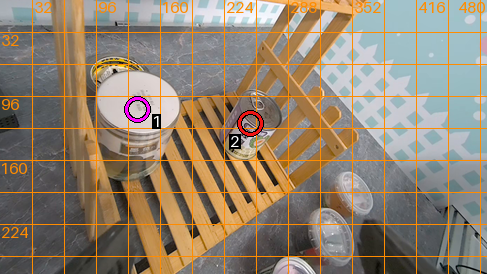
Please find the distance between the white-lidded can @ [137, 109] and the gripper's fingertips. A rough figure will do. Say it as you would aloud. nineteen centimetres
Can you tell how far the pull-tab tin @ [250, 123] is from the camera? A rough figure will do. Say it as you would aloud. thirty-four centimetres
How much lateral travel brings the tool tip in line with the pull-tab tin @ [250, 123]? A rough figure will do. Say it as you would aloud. right by one centimetre
